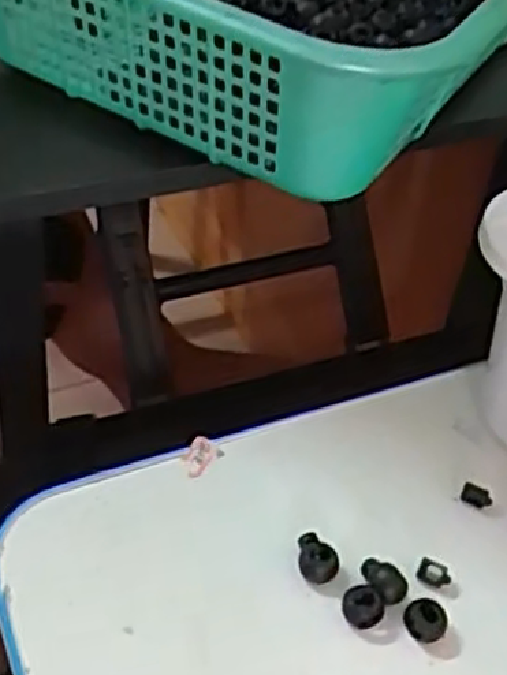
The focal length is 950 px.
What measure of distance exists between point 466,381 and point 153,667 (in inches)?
8.97

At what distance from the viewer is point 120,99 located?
480mm

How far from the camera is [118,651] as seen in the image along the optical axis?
0.404 m

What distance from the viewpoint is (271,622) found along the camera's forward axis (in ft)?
1.375

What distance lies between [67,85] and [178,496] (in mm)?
225

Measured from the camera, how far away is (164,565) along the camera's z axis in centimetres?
43.2

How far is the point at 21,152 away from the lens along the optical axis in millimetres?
537

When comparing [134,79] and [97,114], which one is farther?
[97,114]

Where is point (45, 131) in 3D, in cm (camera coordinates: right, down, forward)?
(-11.6, -11.5, 52.2)

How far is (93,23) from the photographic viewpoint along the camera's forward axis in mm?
451

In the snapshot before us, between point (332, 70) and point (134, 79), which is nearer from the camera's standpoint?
point (332, 70)

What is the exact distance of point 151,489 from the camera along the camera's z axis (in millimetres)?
460

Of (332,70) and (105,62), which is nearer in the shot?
(332,70)

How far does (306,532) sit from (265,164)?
0.568ft

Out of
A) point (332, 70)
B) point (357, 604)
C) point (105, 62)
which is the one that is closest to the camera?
point (332, 70)

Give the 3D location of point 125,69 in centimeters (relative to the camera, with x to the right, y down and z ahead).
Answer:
(-6.4, -13.3, 46.0)

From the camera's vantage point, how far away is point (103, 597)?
41.9 cm

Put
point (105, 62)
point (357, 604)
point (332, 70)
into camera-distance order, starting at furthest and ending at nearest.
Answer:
1. point (105, 62)
2. point (357, 604)
3. point (332, 70)

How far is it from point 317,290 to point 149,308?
803 millimetres

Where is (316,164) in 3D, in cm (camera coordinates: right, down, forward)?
(2.9, -8.1, 44.3)

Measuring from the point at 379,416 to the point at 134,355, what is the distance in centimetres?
24.0

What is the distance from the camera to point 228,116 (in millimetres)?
444

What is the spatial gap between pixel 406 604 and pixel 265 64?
9.45 inches
